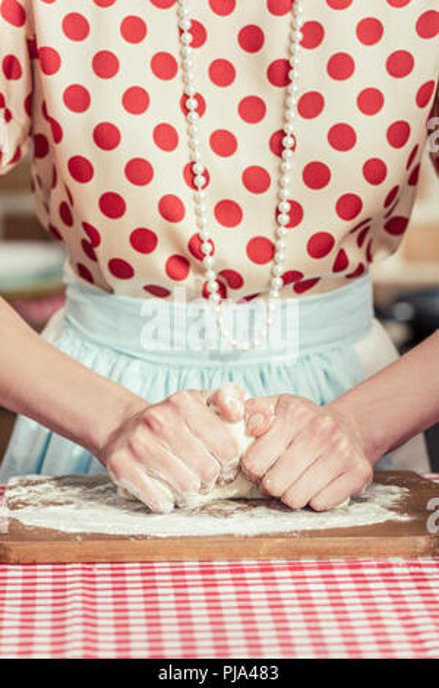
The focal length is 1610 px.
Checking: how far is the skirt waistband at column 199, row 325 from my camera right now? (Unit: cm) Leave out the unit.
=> 146
